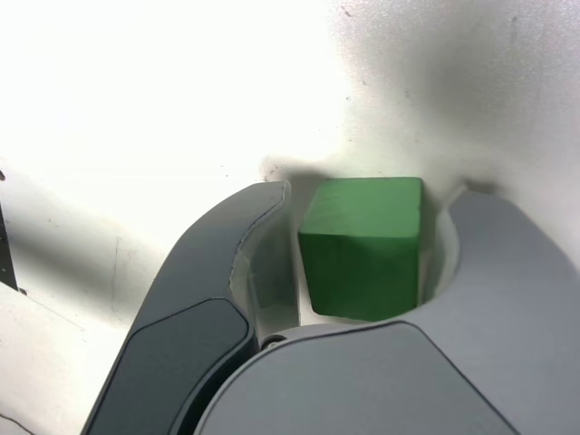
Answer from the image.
the green cube at 364,247 camera depth - 0.115 m
3D distance between pixel 521,207 and the green cube at 364,247 - 0.066 m
pixel 50,396 camera depth - 0.458 m
point-to-point distance pixel 39,236–pixel 50,396 - 0.330 m
depth of pixel 39,236 - 0.250 m
depth to pixel 501,369 - 0.053 m
pixel 331,154 camera distance - 0.144 m
measured depth of pixel 212,249 - 0.088 m
